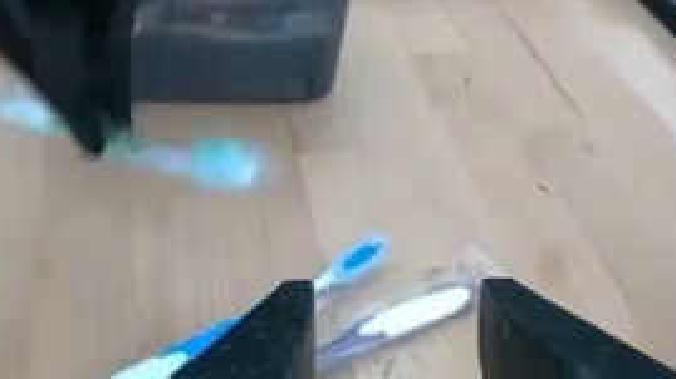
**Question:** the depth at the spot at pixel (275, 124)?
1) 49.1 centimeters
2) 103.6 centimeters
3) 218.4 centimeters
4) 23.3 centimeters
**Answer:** 1

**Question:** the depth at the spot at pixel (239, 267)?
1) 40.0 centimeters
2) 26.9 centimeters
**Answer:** 1

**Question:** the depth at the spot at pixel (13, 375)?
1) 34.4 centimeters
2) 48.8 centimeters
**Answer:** 1

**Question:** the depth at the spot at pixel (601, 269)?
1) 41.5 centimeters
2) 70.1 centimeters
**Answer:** 1

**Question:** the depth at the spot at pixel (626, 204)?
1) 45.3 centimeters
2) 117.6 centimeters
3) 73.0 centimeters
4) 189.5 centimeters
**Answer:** 1

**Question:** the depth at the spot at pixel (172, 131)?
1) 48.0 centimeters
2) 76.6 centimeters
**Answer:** 1

